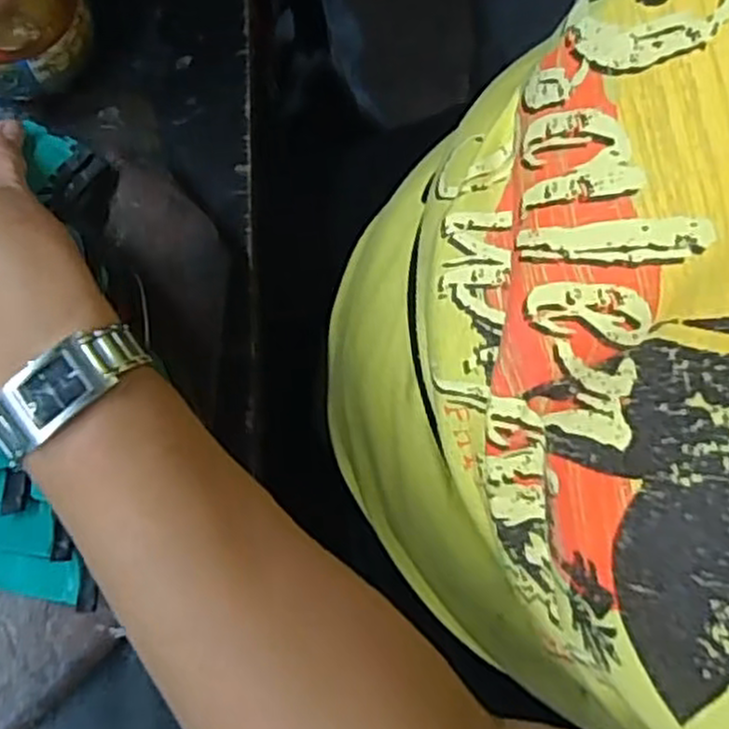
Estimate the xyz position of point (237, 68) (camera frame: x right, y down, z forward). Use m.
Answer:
(-0.067, -0.158, 0.358)

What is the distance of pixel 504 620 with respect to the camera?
352 millimetres

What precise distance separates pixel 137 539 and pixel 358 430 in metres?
0.163

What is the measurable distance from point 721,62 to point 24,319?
0.213 m

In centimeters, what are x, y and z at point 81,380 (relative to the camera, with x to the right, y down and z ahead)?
(-8.8, 0.4, 22.0)

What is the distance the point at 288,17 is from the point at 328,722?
2.200ft

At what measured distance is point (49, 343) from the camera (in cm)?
22.2

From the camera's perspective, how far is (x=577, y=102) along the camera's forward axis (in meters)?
0.230

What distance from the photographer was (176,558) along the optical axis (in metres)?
0.226

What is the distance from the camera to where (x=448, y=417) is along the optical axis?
0.304 metres

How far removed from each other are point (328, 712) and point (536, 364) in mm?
118

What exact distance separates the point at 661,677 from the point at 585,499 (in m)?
0.041

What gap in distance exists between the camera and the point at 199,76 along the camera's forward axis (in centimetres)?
35.6

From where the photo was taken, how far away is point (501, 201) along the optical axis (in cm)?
28.9

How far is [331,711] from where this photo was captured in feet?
0.743

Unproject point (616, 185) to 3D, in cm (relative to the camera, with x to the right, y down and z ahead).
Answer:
(7.1, -5.5, 22.3)

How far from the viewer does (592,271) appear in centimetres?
23.5
